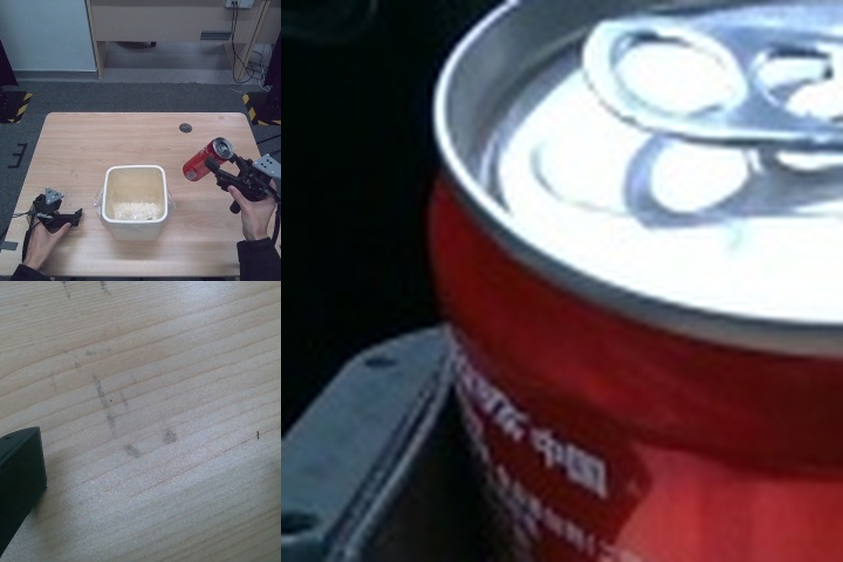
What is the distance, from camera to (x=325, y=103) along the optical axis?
1.643m

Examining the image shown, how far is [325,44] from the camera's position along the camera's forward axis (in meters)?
1.639

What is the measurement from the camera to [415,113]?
1747mm

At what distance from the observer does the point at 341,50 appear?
166.0cm

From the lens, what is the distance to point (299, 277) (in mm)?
1625

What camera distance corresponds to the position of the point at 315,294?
164.3 cm

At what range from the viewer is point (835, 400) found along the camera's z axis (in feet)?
0.211

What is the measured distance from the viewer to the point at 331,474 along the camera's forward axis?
82 millimetres

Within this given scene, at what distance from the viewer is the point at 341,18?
64.84 inches
